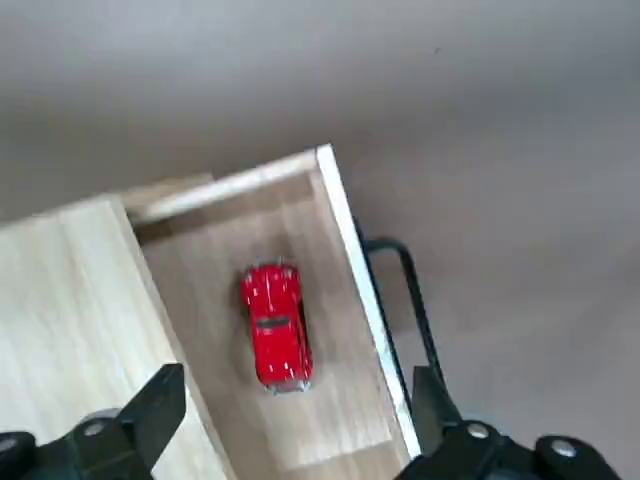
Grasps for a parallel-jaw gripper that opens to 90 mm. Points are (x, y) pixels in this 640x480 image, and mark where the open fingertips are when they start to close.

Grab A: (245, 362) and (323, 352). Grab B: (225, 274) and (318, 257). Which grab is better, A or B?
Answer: A

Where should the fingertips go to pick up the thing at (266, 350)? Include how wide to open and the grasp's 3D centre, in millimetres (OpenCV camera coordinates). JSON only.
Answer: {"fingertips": [[240, 337], [319, 325]], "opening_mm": 64, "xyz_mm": [-33, 69, 312]}

